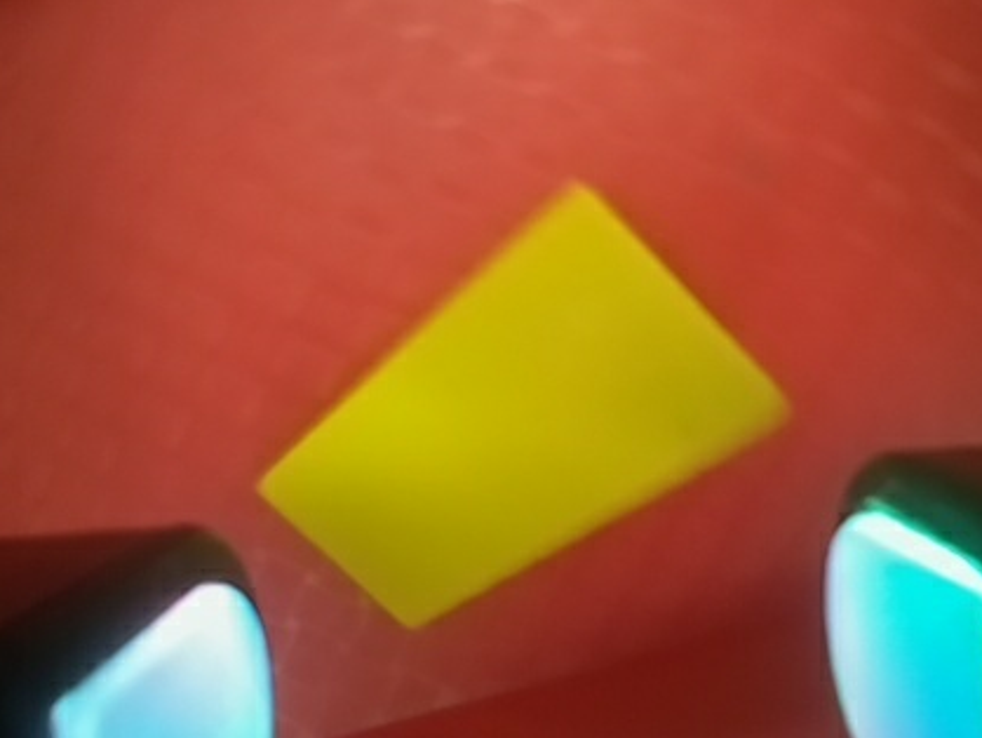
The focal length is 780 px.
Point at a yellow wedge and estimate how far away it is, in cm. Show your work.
Position in the image: (532, 410)
Edge pixels: (368, 593), (687, 291)
Size in the image = sqrt((687 - 368)**2 + (593 - 291)**2) = 439 px
True size ~ 6.2 cm
Depth = focal length * true size / size in the image = 780 * 6.2 / 439 = 11.0 cm
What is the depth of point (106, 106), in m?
0.102
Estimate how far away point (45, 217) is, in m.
0.104
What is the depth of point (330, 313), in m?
0.106
